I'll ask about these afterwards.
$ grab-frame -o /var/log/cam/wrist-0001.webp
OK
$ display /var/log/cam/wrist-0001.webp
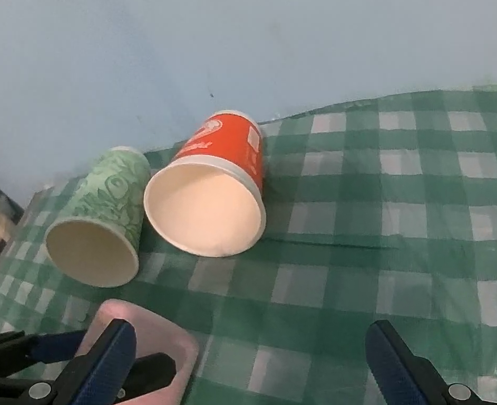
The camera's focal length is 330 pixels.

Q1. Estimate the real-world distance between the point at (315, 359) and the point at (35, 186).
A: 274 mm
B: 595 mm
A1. B: 595 mm

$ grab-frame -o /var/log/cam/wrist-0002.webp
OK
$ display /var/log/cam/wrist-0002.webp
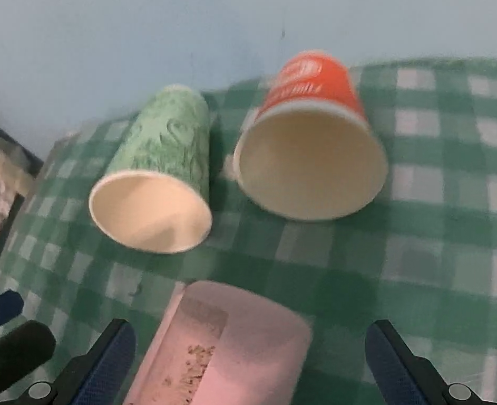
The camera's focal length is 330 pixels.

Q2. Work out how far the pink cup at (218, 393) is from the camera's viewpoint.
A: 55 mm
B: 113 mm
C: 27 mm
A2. B: 113 mm

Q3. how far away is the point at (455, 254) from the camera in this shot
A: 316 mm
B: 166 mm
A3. B: 166 mm

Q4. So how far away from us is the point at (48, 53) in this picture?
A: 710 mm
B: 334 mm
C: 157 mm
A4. B: 334 mm

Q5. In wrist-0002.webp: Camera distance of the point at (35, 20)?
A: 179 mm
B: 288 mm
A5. B: 288 mm

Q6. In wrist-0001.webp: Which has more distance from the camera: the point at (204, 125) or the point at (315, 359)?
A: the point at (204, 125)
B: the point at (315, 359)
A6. A: the point at (204, 125)

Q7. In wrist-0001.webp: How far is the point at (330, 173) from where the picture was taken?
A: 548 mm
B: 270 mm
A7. B: 270 mm

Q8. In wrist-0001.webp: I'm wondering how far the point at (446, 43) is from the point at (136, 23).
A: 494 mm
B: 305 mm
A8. B: 305 mm

